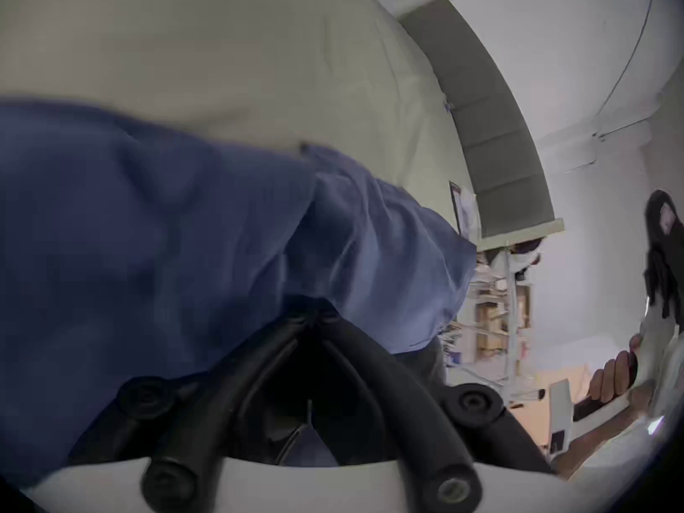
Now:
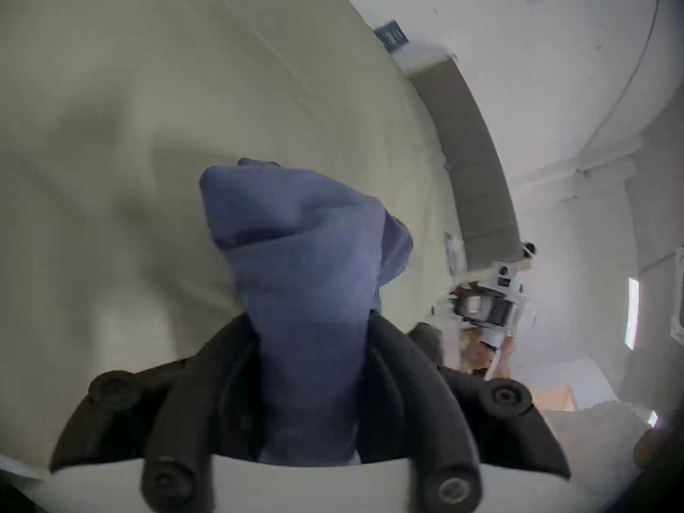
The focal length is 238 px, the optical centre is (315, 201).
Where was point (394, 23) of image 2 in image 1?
out of view
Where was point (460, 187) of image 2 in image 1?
[467, 131]
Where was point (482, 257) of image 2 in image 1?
[499, 220]
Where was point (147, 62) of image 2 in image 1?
out of view
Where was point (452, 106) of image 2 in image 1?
[448, 42]
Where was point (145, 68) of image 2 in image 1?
out of view
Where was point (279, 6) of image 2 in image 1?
out of view
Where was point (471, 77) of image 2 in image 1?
[470, 21]
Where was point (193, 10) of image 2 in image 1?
out of view
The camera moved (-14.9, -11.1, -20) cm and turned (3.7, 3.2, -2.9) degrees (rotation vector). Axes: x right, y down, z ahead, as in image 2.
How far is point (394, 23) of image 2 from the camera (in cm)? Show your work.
Same point in image 1: out of view, so can't triangulate
Depth ≈ 93.8 cm
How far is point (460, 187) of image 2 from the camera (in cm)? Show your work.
Same point in image 1: (467, 131)
Lens distortion: too large to triangulate
Depth ≈ 97.1 cm
